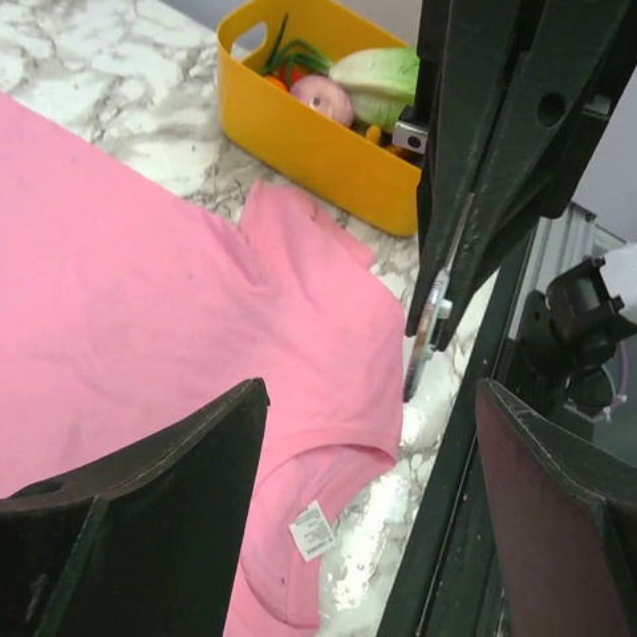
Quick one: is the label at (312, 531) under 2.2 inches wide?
yes
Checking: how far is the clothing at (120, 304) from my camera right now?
18.4 inches
